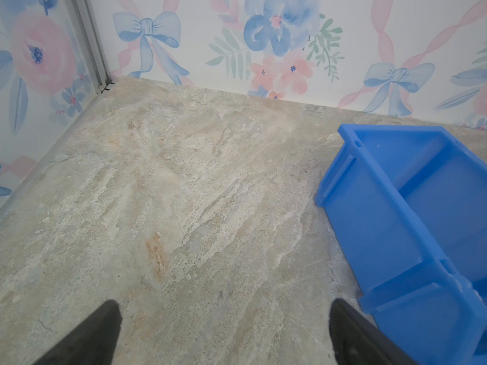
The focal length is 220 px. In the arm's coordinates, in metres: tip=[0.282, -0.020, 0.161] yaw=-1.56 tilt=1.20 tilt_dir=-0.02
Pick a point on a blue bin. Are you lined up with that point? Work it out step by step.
Blue bin: pixel (437, 228)
Spot straight below the gripper: (209, 358)
Offset right in the image ~ 0.303 m
Offset up in the image ~ 0.128 m
Image right, in the arm's axes = (cos(yaw), sin(yaw)) = (cos(-1.56), sin(-1.56)) = (0.011, -1.000)
Image up, in the arm's axes = (-sin(yaw), cos(yaw)) = (1.000, 0.011)
Move = offset right * image right + offset up * image up = 0.303 * (0.011, -1.000) + 0.128 * (1.000, 0.011) = (0.131, -0.302) m
New position = tip + move = (0.282, -0.020) + (0.131, -0.302) = (0.413, -0.322) m
Length of the move = sqrt(0.131**2 + (-0.302)**2) = 0.329 m
Lined up (within 0.02 m)? 0.329 >= 0.02, so no
